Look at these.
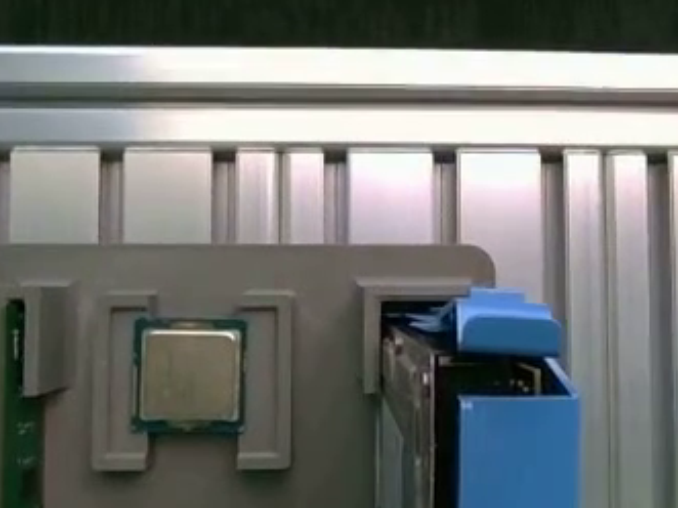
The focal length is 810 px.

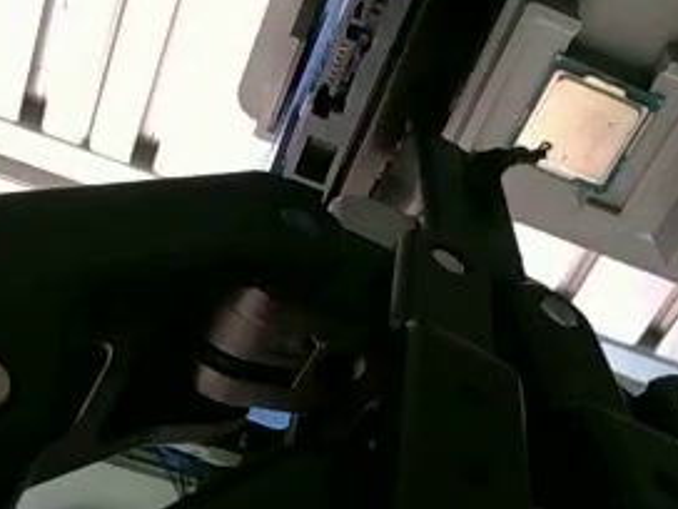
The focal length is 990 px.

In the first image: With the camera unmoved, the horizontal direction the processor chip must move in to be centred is right.
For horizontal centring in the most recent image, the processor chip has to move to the left.
